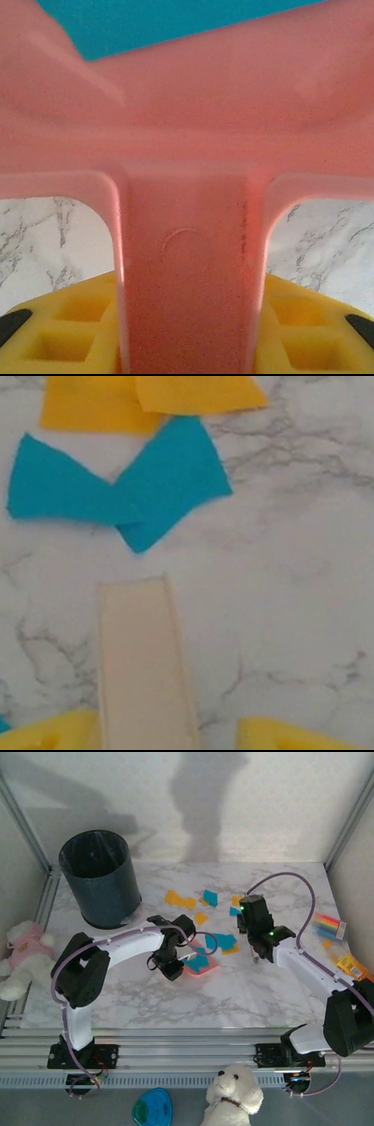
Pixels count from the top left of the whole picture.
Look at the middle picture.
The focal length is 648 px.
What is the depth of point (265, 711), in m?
0.26
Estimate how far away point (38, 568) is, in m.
0.28
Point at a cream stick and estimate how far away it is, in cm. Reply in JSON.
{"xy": [138, 639], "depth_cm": 9.9}
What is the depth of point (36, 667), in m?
0.26
